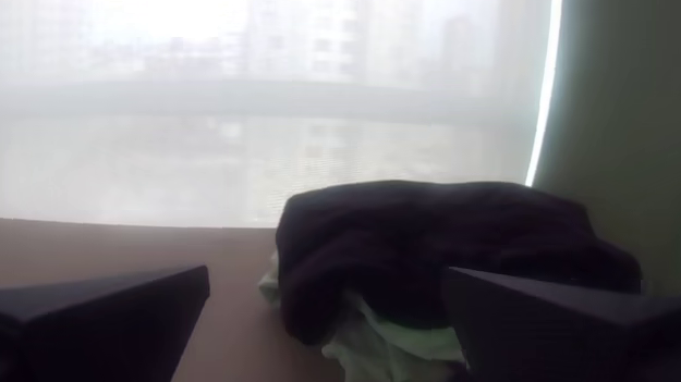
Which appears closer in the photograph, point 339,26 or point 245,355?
point 245,355

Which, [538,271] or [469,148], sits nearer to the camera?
[538,271]

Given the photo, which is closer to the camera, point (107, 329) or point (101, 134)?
point (107, 329)

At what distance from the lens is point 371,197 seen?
1.123ft

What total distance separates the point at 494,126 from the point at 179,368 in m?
0.684

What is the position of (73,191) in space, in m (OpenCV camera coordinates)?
(-0.514, 0.004, 0.590)

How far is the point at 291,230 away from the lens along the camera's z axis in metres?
0.342

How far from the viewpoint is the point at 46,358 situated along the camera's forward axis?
0.041 metres

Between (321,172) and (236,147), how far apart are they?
0.528ft

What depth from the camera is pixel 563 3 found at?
2.006 feet

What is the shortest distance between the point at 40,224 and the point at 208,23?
0.431 metres

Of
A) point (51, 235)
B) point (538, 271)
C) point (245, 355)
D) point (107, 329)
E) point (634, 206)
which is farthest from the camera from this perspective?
point (634, 206)

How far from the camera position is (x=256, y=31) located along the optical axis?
1.888 feet

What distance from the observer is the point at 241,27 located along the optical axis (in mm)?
569

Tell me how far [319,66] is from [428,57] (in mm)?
199

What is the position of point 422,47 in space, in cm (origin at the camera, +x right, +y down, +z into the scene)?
(14.8, -25.8, 62.8)

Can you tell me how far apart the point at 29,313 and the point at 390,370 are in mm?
281

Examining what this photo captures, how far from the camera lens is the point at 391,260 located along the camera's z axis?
272 millimetres

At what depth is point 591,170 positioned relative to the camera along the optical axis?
2.089 feet

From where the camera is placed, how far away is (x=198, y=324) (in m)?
0.333

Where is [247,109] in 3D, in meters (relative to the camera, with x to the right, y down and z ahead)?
(-0.159, -0.141, 0.623)

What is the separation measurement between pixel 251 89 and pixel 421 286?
0.475 m

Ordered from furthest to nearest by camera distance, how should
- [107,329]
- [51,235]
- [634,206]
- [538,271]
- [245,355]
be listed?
[634,206], [51,235], [245,355], [538,271], [107,329]
